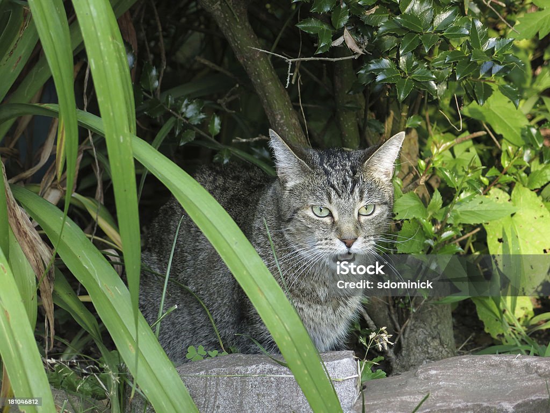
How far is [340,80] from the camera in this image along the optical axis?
2.80m

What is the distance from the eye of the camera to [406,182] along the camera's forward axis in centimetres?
290

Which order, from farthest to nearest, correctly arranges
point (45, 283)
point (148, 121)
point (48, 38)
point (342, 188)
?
point (148, 121)
point (342, 188)
point (45, 283)
point (48, 38)

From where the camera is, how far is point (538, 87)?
3.15m

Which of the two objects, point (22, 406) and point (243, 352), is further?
point (243, 352)

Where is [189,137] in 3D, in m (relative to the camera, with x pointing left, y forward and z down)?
(0.41, 2.80, -0.33)

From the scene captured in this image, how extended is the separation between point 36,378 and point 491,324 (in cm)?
216

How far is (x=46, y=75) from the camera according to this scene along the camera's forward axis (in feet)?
7.88

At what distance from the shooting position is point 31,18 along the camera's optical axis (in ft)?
7.16

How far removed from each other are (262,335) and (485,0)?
5.77ft

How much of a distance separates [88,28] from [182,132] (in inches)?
60.3

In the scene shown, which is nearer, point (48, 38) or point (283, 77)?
point (48, 38)

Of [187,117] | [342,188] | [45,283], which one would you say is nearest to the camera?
[45,283]

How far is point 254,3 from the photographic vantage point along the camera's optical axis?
3092 mm

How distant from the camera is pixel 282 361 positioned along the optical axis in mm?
2119

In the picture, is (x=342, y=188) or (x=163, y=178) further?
(x=342, y=188)

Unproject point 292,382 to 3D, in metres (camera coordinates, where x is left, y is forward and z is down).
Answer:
(-0.06, 1.93, 0.58)

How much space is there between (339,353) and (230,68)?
196 cm

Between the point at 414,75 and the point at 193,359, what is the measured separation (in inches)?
55.9

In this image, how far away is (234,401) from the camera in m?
1.92

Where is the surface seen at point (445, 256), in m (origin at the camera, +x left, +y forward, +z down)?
(-0.78, 2.66, 0.23)

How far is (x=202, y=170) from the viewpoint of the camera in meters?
3.01

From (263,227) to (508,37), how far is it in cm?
141
